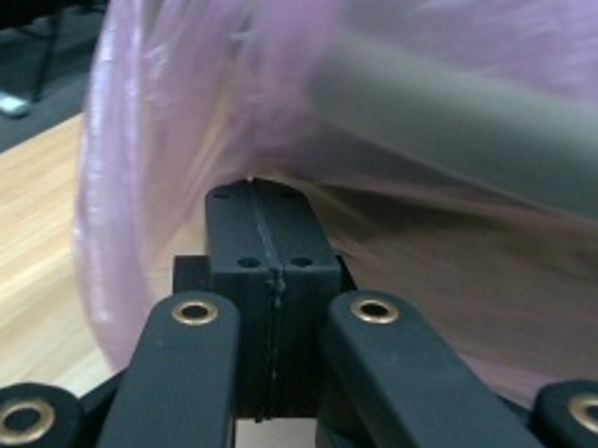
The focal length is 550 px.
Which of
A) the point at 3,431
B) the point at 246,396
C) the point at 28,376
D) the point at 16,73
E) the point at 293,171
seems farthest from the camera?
the point at 16,73

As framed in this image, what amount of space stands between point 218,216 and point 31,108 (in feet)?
6.056

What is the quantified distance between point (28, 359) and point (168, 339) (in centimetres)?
22.3

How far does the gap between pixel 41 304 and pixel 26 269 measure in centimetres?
3.1

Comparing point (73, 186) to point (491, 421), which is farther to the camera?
point (73, 186)

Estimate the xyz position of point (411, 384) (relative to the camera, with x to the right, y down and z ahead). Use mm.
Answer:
(12, 18, 65)

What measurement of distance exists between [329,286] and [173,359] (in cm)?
3.0

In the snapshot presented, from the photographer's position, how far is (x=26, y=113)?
166.1cm

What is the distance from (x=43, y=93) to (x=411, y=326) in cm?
197.2

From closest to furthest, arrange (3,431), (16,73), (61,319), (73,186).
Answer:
(3,431), (61,319), (73,186), (16,73)

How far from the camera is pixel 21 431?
0.177ft

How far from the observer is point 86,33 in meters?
2.206

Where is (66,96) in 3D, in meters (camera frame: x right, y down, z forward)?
(-0.804, -0.444, 1.777)

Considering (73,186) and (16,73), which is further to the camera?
(16,73)

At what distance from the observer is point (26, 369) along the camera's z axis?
246mm

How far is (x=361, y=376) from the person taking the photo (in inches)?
2.70

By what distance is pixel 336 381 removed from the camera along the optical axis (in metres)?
0.082

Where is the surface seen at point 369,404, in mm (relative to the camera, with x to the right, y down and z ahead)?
(8, 22, 67)

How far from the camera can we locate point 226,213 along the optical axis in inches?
3.97

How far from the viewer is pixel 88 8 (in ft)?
7.519

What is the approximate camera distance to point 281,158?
119 millimetres

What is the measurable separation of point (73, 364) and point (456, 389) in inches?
9.15
